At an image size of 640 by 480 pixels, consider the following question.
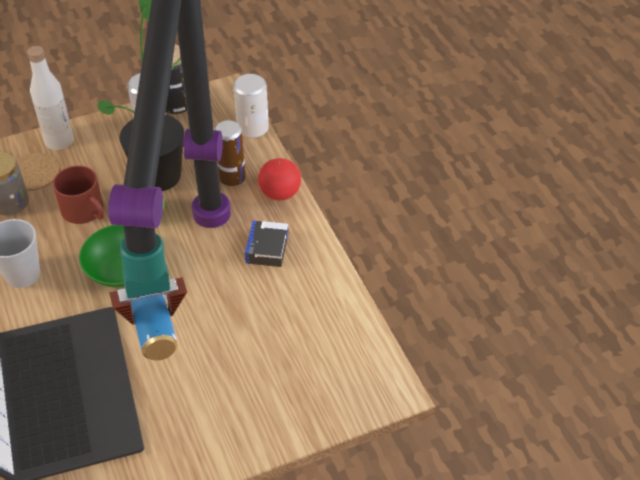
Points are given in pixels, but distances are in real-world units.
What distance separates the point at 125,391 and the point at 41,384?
14.3cm

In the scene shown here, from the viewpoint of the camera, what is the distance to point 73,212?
76.05 inches

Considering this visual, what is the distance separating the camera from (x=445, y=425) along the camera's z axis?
2.715 meters

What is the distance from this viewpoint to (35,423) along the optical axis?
5.416ft

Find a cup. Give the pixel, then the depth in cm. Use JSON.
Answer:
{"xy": [22, 263], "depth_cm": 179.6}

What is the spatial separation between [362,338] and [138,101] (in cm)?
61.0

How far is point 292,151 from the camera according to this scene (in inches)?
134.34

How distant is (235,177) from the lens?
6.555ft

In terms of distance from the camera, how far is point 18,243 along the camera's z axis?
6.104 ft

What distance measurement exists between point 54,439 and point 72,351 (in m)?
0.171

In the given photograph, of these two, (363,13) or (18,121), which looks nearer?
(18,121)

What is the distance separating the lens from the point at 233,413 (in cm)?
167.6

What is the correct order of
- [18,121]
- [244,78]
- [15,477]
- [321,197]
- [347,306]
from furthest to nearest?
[18,121]
[321,197]
[244,78]
[347,306]
[15,477]

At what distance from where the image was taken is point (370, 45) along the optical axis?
3784 mm

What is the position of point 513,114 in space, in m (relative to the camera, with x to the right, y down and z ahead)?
(0.670, -0.434, 3.527)

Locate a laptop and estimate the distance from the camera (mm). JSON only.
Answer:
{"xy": [65, 397], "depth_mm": 1684}

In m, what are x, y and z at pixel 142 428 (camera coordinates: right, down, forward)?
(-0.289, 0.307, 1.658)

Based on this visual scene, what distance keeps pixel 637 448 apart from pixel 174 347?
1.619 meters

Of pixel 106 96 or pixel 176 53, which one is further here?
pixel 106 96
